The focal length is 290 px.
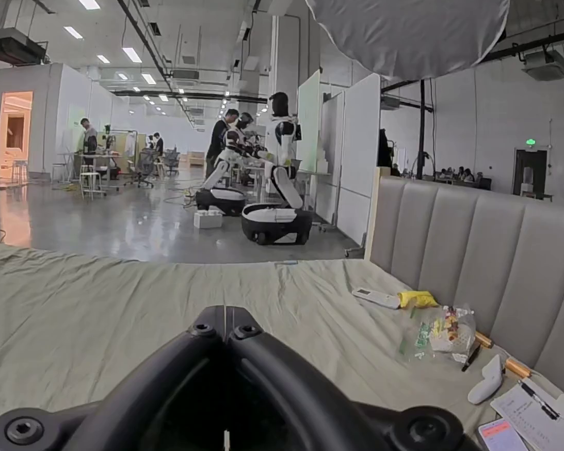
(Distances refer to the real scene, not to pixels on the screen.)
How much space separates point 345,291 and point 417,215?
1.108ft

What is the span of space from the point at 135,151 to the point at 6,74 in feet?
13.905

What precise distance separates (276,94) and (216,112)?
455.2 cm

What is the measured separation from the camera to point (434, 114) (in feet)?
22.835

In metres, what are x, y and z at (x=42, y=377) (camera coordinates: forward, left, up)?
(0.348, 0.390, -0.287)

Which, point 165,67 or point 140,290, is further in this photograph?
point 165,67

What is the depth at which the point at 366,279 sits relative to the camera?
0.997m

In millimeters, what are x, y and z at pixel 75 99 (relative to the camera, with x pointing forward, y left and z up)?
(5559, 5114, 3069)

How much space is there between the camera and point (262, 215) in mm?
2974

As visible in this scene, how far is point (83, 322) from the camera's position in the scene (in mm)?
543

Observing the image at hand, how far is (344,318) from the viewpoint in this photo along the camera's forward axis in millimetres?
744

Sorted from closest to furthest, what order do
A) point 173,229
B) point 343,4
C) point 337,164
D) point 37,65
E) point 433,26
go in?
point 433,26 → point 343,4 → point 173,229 → point 337,164 → point 37,65

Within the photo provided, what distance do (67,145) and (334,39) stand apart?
710.8 cm

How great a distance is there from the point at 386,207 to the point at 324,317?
0.535m

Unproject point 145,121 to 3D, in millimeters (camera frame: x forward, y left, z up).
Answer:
(6402, 3371, 2579)

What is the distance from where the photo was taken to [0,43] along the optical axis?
333.9 centimetres

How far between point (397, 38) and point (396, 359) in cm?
111.5

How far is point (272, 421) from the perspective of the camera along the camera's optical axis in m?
0.072

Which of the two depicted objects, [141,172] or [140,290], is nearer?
[140,290]

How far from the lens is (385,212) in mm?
1098

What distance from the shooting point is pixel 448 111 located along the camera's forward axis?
6609 mm

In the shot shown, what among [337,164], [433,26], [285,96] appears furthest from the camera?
[337,164]

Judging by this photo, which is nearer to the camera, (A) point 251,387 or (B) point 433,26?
(A) point 251,387
